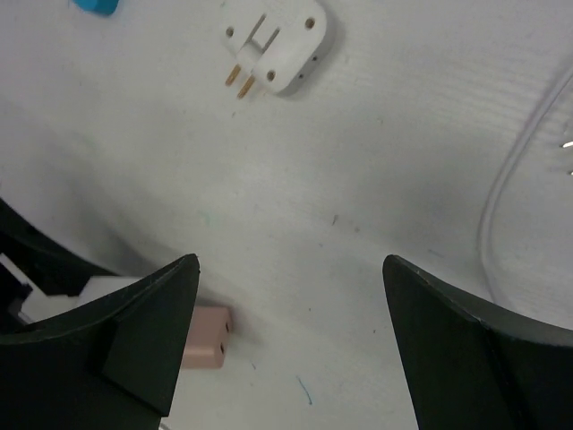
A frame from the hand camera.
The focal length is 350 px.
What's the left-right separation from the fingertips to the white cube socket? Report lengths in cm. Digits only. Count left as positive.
0.7

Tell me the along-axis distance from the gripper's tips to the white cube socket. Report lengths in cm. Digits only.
12.4

